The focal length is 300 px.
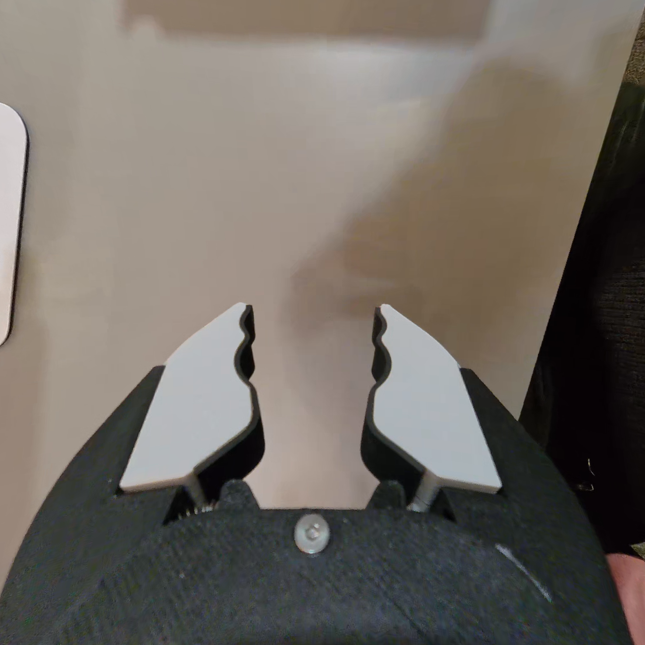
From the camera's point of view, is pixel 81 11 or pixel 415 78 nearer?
pixel 415 78

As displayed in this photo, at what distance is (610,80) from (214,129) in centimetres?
29.9

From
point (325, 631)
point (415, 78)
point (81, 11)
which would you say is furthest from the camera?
point (81, 11)

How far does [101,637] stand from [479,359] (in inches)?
10.24

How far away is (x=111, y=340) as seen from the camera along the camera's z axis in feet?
0.903

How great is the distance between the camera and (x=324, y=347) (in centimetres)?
25.6

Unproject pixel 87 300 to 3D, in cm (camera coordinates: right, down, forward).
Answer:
(-22.0, -1.9, 27.5)

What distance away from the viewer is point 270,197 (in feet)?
0.829

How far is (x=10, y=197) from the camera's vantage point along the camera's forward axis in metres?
0.271

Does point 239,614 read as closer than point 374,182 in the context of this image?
Yes

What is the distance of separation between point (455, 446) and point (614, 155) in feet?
1.201

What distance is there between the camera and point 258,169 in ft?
0.827

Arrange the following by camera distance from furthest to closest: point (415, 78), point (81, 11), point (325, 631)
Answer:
1. point (81, 11)
2. point (415, 78)
3. point (325, 631)

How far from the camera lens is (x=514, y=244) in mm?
236

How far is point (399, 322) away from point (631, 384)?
22.4 centimetres

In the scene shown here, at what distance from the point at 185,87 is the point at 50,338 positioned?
26.0 cm

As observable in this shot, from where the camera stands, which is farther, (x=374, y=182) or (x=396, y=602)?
(x=374, y=182)

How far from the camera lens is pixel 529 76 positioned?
228 millimetres

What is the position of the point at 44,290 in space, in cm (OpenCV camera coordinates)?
(-26.4, -3.0, 27.8)

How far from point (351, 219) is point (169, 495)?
23.0 cm

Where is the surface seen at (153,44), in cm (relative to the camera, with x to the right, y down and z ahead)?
(-14.1, -23.1, 25.3)

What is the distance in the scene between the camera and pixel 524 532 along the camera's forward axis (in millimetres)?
53

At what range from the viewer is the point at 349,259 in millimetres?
249
